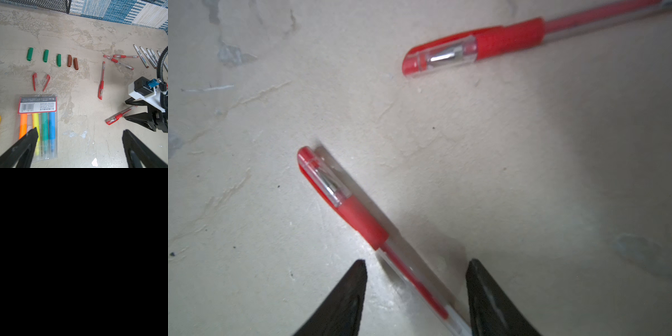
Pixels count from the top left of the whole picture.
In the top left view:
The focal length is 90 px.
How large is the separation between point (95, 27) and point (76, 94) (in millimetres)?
336

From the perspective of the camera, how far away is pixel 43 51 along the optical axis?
0.315 meters

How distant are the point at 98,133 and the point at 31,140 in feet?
0.764

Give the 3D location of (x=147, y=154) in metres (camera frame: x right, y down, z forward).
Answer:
(0.042, 0.044, 0.066)

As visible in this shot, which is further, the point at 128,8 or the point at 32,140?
the point at 128,8

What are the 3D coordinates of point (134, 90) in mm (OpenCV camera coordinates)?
(114, 14, 219)

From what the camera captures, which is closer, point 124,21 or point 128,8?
point 128,8

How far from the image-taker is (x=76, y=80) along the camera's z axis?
0.317m

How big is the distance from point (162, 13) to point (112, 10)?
0.337 meters

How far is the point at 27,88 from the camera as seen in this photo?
258 millimetres

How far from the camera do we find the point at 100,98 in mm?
317

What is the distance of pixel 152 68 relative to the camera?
0.479 meters

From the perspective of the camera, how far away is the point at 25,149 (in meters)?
0.075

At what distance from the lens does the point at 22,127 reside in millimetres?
216

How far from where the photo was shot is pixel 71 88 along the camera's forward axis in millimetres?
301

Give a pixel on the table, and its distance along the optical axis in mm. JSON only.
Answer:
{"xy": [81, 36], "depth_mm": 399}

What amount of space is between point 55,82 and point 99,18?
0.429 metres

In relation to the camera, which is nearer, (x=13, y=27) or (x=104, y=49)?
(x=13, y=27)
